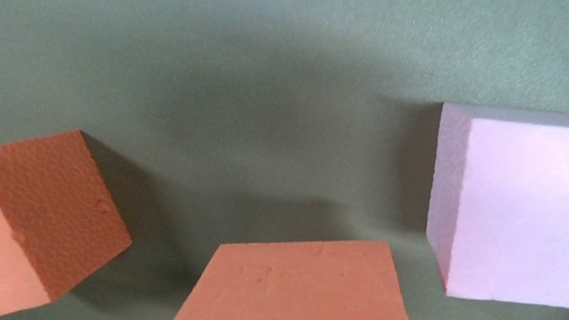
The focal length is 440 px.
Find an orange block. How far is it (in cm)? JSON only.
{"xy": [47, 226], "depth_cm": 16.6}
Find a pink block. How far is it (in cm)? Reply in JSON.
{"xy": [548, 201], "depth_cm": 13.1}
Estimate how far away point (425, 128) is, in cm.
18.5
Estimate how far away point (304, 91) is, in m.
0.18
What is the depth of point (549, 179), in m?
0.13
